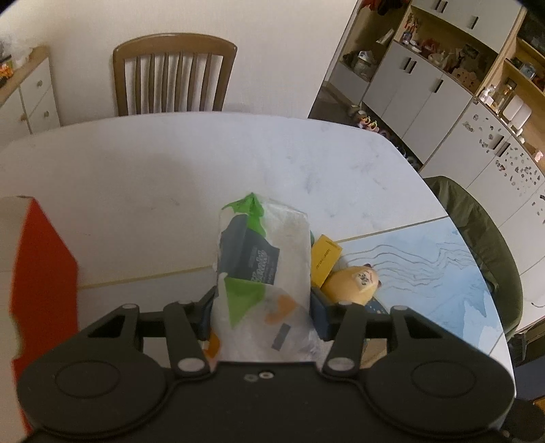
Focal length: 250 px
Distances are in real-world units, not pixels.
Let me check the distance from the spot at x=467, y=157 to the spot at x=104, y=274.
Approx. 225.6 centimeters
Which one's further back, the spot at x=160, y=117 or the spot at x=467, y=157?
The spot at x=467, y=157
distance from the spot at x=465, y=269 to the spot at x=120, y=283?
Approx. 54.5 centimeters
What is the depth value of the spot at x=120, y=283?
Approx. 21.7 centimeters
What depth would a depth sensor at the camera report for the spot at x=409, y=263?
Approx. 33.9 centimeters
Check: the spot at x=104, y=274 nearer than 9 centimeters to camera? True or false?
False
